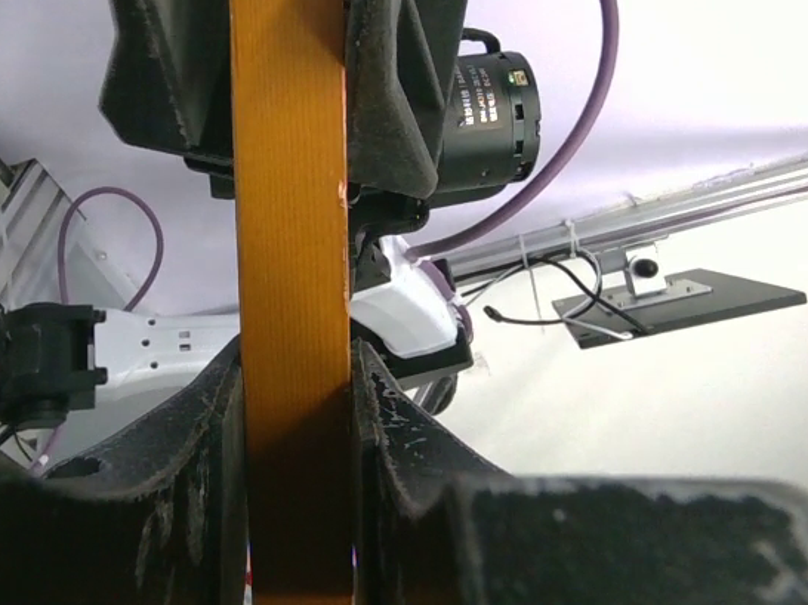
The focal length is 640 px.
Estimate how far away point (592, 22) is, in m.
0.62
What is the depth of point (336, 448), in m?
0.12
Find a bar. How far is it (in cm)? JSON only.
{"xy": [289, 212], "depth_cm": 11.3}
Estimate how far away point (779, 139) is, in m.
0.71
